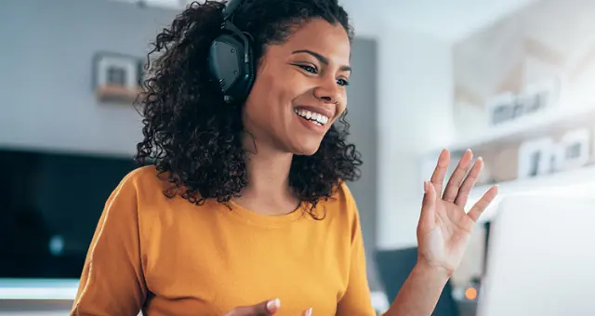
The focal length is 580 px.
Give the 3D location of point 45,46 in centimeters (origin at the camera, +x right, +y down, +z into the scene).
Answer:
(-151, -67, 346)

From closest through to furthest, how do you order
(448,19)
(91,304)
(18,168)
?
(91,304) < (18,168) < (448,19)

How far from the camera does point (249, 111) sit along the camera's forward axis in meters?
0.92

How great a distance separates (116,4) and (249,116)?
3061 millimetres

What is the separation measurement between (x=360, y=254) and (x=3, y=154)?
2.77m

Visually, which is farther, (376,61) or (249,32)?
(376,61)

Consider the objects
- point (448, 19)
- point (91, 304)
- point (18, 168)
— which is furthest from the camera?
point (448, 19)

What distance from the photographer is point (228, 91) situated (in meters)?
0.91

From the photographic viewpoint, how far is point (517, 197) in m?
0.77

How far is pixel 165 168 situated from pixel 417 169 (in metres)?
3.31

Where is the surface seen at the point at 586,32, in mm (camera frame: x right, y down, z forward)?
(1516, -662, 3041)

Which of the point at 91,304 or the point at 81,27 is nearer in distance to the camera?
the point at 91,304

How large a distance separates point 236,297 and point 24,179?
109 inches

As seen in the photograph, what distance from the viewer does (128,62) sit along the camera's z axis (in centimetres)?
357

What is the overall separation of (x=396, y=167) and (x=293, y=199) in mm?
3126

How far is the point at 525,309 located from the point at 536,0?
309cm

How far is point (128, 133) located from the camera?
11.7ft

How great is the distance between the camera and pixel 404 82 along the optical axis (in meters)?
4.14

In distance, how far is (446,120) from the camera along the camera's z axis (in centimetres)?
413

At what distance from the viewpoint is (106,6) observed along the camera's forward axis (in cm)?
361

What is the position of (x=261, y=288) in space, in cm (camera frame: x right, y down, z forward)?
(-5, 20, 88)

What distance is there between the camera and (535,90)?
10.9 feet

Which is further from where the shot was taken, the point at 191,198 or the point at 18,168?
the point at 18,168
